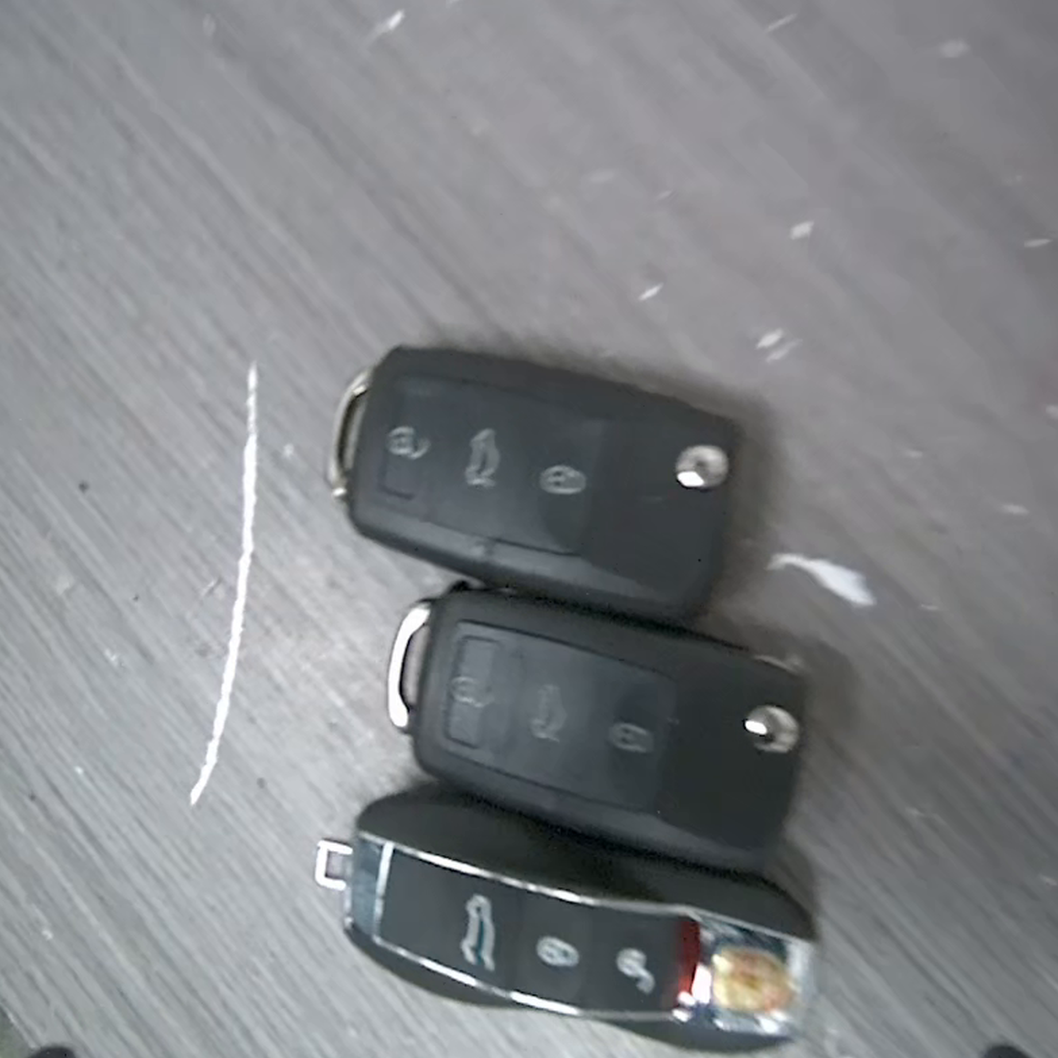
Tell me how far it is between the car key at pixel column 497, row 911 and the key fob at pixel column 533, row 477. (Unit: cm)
6.3 centimeters

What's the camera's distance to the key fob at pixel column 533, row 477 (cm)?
14.1 centimeters

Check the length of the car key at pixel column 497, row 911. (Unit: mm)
89 millimeters

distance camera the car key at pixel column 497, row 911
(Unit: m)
0.140 meters

